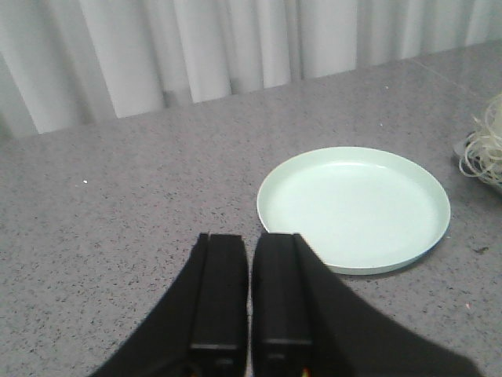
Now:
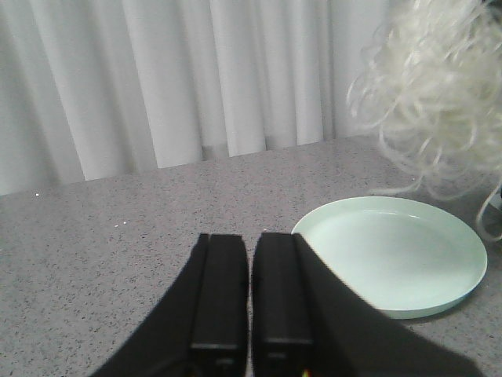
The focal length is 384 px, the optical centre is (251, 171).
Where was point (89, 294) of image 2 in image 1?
[53, 261]
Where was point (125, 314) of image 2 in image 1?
[93, 281]
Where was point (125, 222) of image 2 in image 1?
[85, 181]
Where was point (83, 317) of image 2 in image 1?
[49, 287]
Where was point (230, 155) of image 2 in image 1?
[194, 100]
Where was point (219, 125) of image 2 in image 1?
[180, 68]
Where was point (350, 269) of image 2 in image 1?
[318, 225]
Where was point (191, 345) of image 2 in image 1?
on the gripper
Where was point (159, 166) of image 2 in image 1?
[118, 116]
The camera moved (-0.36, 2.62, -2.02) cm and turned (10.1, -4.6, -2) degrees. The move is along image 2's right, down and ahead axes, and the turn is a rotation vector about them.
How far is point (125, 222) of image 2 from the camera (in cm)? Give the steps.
In image 1: (85, 181)
Lens distortion: small
Without the rotation = (85, 181) rotated by (-10.1, 4.6, 2) degrees = (116, 243)
Shift in y = 243 - 222 = 21 px
Pixels from centre = 243 - 171 = 72 px
Depth = (focal length · move down - pixels from centre · move ahead) / shift = (384 · 2.62 - 72 · (-2.02)) / 21 = (1006.08 - (-145.44)) / 21 = 1151.52 / 21 = 54.8 cm
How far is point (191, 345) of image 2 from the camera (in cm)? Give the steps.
In image 1: it moves with the camera, so can't triangulate
Depth by eye ≈ 6.9 cm
